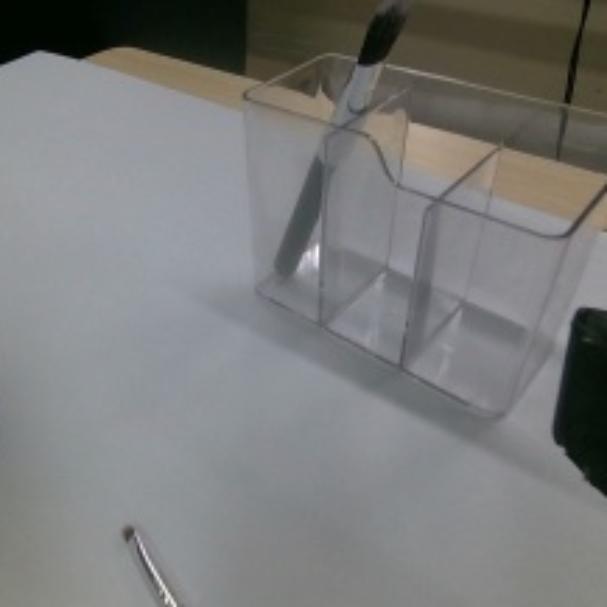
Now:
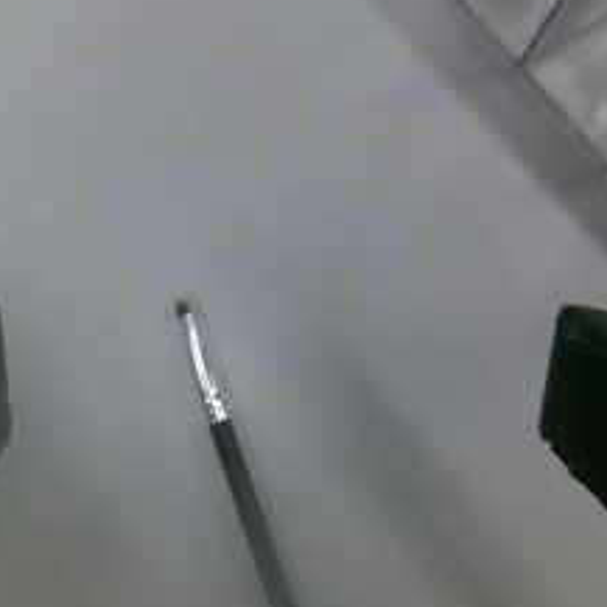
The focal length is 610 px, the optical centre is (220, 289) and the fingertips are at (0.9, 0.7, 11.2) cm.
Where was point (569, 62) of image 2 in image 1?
[346, 315]
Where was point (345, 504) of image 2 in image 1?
out of view
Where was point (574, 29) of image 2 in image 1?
[342, 299]
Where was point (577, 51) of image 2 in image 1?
[348, 309]
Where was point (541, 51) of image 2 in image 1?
[328, 314]
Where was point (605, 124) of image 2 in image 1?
[375, 339]
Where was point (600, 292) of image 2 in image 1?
[422, 440]
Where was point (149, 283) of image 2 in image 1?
[102, 517]
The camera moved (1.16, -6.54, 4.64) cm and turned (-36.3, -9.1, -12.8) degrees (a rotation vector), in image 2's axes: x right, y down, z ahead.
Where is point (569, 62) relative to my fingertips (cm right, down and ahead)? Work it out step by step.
Match in image 1: (346, 315)
Lens distortion: small
Corrected for the turn = (346, 315) rotated by (36.3, 9.1, 12.8) degrees = (529, -76)
Shift in y = -76 - 62 = -138 px
Pixels from centre = -76 - 289 = -365 px
Depth = (focal length × move down - pixels from centre × move ahead) / shift = (610 × (-6.54) - (-365) × 4.64) / (-138) = (-3989.4 - (-1693.6)) / (-138) = -2295.8 / (-138) = 16.6 cm
Right of the camera ≈ 9.6 cm
Down from the camera ≈ -6.3 cm
Offset = (right, down, depth) - fingertips = (9.6, -6.3, 16.6) - (0.9, 0.7, 11.2) = (8.7, -7.0, 5.4) cm
Would the fingertips close on that exact spot? no
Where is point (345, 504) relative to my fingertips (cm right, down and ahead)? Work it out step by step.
Match in image 1: out of view, so can't triangulate
Estimated depth ≈ 15.4 cm
Right of the camera = (x - centre x) × depth / focal length = (345 - 220) × 15.4 / 610 = 3.2 cm
Down from the camera = (y - centre y) × depth / focal length = (504 - 289) × 15.4 / 610 = 5.4 cm
Offset = (right, down, depth) - fingertips = (3.2, 5.4, 15.4) - (0.9, 0.7, 11.2) = (2.3, 4.7, 4.2) cm
Would the fingertips close on that exact spot? no
